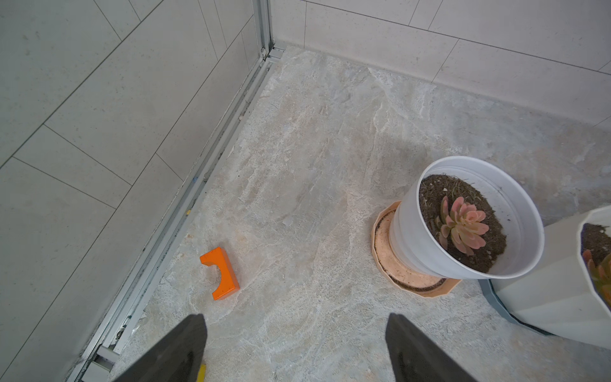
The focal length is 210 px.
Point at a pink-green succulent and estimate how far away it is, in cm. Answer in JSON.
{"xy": [459, 224], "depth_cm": 24.5}
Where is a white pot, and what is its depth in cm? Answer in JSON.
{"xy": [417, 248], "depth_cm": 24.2}
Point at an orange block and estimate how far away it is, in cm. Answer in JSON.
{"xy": [215, 258], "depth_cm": 28.9}
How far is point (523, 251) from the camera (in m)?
0.22
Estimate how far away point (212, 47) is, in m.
0.37
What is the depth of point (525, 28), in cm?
36.5
